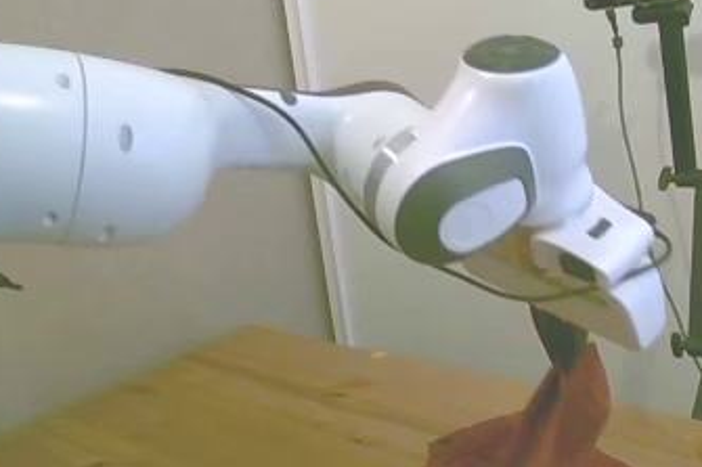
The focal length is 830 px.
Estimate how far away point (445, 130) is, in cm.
56.7
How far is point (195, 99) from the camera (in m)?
0.478
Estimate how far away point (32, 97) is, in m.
0.420
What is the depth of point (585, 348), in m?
0.761
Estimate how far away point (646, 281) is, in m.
0.632
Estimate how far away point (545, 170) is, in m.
0.595
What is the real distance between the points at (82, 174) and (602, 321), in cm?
42.4
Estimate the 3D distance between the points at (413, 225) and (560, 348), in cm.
27.2
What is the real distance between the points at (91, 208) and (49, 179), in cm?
2.7
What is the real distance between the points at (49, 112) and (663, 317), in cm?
47.2
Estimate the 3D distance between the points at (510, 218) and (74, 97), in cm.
29.9
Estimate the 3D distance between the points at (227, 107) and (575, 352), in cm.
38.6
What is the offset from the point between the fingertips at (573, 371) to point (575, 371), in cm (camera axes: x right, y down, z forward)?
-0.3, -0.3, -2.0
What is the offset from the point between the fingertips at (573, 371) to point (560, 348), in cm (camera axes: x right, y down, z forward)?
-1.8, -2.5, -2.5
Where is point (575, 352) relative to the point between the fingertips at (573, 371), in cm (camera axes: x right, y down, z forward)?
-0.8, -2.4, -4.3
